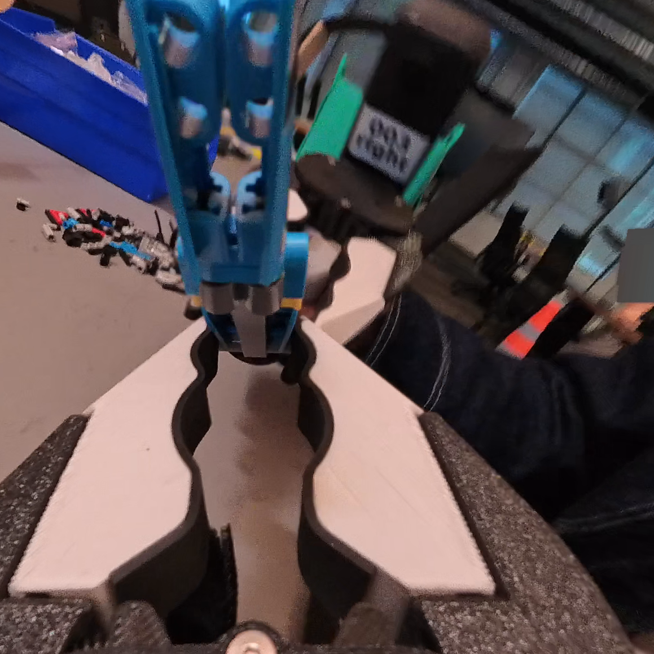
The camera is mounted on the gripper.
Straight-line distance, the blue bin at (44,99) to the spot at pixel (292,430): 19 inches.
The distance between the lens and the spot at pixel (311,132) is 57 inches.
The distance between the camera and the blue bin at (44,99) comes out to 20 inches.
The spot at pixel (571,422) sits 16 inches from the camera.
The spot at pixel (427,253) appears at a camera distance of 44 inches.
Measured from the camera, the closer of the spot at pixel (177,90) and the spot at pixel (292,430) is the spot at pixel (177,90).
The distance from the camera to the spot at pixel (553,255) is 151 inches.
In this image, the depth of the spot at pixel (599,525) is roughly 14 inches.
